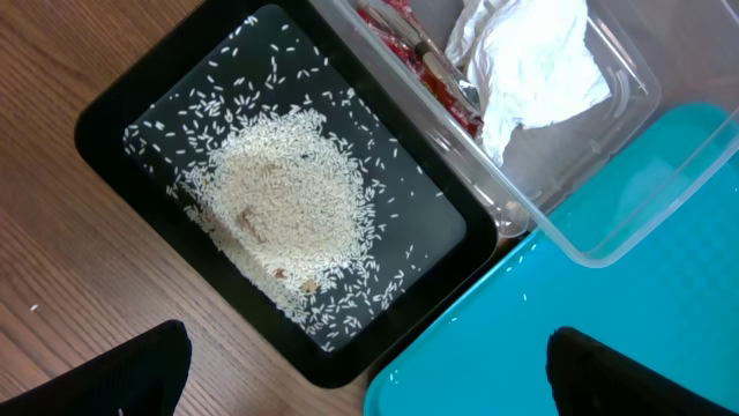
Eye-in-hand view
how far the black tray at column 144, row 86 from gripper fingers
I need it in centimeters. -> 27.1 centimeters
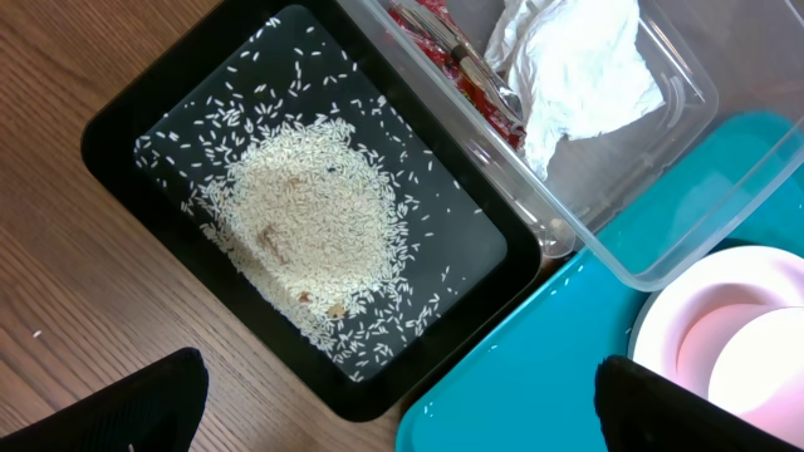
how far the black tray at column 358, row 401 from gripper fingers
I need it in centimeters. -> 24.0 centimeters
